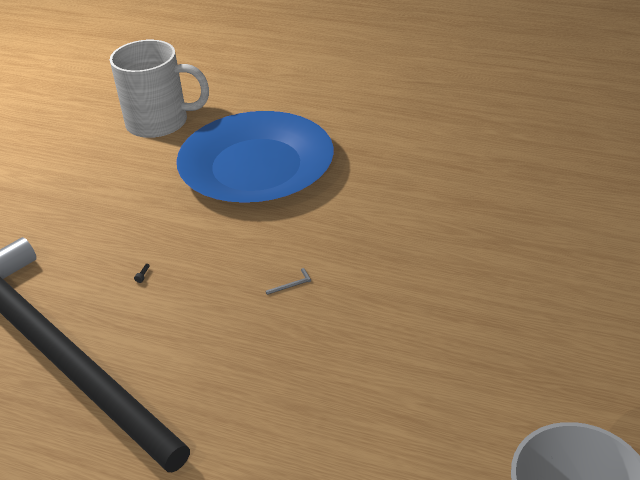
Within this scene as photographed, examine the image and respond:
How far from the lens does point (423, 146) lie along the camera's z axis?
996 millimetres

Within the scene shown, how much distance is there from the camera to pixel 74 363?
735 millimetres

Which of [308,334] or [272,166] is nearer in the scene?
[308,334]

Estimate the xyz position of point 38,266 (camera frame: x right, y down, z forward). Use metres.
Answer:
(-0.288, 0.027, 0.871)

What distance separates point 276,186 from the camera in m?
0.945

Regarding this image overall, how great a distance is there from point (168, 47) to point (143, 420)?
51.2 cm

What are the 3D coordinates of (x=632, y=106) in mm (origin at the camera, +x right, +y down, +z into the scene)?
(381, -163, 1037)

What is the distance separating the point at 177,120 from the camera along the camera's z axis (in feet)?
3.423

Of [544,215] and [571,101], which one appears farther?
[571,101]

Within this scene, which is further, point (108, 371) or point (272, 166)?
point (272, 166)

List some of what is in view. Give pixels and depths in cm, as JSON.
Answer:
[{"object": "hex key", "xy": [291, 284], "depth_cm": 82.7}]

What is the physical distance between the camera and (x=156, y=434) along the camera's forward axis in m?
0.673

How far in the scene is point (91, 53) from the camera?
1.211m

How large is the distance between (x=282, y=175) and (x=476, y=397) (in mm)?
364

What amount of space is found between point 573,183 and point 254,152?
36.3 cm

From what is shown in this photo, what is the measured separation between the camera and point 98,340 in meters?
0.788

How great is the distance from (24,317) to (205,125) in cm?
34.4

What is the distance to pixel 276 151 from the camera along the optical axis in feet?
3.270
